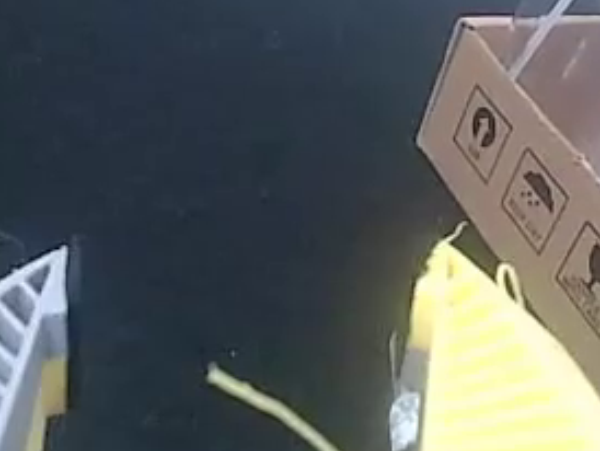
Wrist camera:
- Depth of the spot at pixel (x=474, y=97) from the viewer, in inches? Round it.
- 13 in.
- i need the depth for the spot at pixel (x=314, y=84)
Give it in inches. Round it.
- 16 in.
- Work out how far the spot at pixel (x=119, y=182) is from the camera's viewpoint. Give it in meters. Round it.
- 0.33 m.
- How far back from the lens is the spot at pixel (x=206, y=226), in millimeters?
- 320 mm.
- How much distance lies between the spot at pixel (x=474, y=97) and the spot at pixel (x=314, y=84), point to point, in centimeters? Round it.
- 8 cm.
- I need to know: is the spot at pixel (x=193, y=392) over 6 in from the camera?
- Yes.
